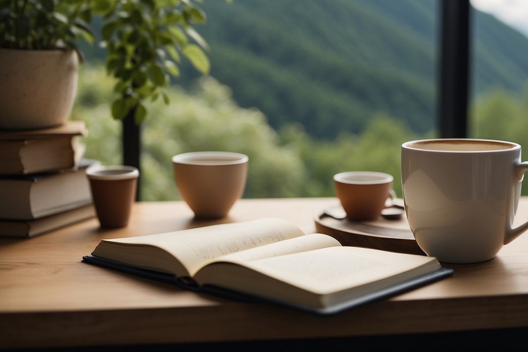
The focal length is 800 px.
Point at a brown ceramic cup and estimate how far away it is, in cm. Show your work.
Pixel: (210, 181)
Endpoints: (175, 179), (246, 181)
Span in pixels = √((246 − 175)² + (181 − 179)²) = 71 px
True span ≈ 7.1 cm
Depth = focal length × true span / span in pixels = 800 × 7.1 / 71 = 80.0 cm
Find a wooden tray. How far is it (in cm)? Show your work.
Pixel: (369, 232)
Endpoints: (315, 221), (424, 253)
Span in pixels = √((424 − 315)² + (253 − 221)²) = 114 px
True span ≈ 10.1 cm
Depth = focal length × true span / span in pixels = 800 × 10.1 / 114 = 70.9 cm
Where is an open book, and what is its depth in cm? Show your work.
Pixel: (270, 263)
Endpoints: (83, 257), (450, 273)
Span in pixels = √((450 − 83)² + (273 − 257)²) = 367 px
True span ≈ 27.8 cm
Depth = focal length × true span / span in pixels = 800 × 27.8 / 367 = 60.6 cm
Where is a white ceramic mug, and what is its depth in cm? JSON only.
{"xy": [467, 196], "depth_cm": 61.6}
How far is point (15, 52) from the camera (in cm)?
74.3
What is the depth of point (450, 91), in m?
1.01
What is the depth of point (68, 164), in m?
0.77
